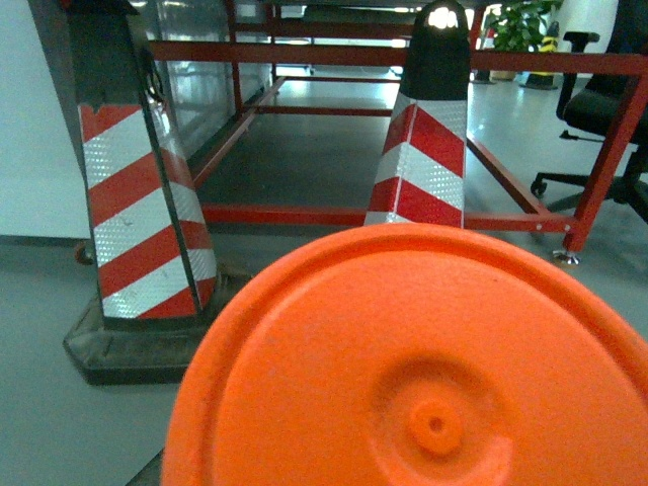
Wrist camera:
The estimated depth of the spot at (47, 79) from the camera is 892 mm.
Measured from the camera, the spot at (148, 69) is 678 mm away.
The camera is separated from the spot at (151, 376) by 790 mm.
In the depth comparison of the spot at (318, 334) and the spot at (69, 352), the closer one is the spot at (318, 334).
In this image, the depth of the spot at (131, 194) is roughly 712 mm.
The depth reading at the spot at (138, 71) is 650 mm.
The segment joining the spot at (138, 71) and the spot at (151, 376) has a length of 548 mm.
